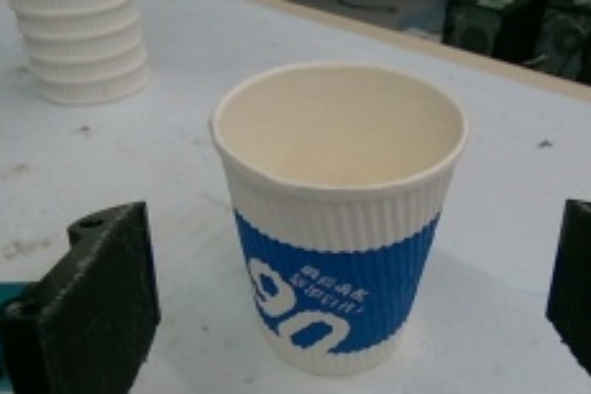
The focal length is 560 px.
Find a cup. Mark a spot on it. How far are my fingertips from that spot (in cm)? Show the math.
Where the fingertips would meet: pixel (352, 308), depth ≈ 11.2 cm
Cup: pixel (338, 134), depth ≈ 20.2 cm
Ahead = object depth − fingertip depth = 20.2 − 11.2 = 9.0 cm
Right of the fingertips ≈ 0.2 cm
Down from the fingertips ≈ -5.7 cm
Total distance = √(ahead² + right² + down²) = √(9.0² + 0.2² + (-5.7)²) = 10.7 cm
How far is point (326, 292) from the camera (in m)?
0.168
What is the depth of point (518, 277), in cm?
24.4
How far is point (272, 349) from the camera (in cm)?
21.5
